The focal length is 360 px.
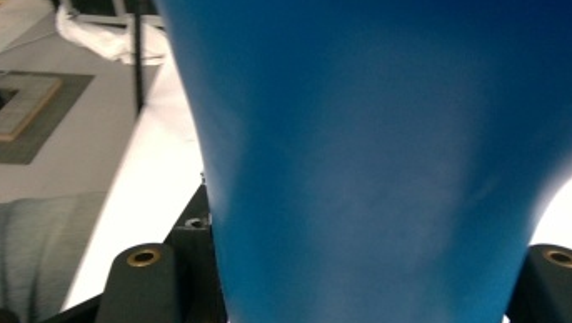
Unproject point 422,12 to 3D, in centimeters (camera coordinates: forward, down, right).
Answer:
(3.6, -1.5, 1.4)

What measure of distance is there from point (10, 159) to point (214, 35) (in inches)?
62.85

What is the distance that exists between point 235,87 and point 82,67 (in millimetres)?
2070

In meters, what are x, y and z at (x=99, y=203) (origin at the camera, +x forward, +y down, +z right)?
(0.454, 0.053, -0.232)

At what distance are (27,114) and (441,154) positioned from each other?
1790 mm

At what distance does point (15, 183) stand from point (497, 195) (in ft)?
4.931

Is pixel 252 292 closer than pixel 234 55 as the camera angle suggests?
No

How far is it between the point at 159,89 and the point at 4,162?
1189mm

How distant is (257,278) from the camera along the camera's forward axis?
2.55 inches

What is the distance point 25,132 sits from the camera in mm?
1419

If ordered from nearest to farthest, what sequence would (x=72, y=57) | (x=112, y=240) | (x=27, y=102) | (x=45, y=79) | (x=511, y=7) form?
(x=511, y=7), (x=112, y=240), (x=27, y=102), (x=45, y=79), (x=72, y=57)

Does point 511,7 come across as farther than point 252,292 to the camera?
No

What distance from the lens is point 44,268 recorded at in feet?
1.283

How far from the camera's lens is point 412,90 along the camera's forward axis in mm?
40

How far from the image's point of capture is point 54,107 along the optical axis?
1.550 m

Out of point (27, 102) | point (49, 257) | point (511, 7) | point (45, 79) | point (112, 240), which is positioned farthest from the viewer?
point (45, 79)

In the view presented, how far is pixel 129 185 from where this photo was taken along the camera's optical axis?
0.336 meters

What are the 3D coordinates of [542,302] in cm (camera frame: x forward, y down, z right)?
(6.2, 2.5, 4.6)

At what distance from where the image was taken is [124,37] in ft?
6.273

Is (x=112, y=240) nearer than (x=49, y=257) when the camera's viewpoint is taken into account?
Yes

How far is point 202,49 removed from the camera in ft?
0.151

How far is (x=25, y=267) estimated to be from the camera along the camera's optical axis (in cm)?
38.5
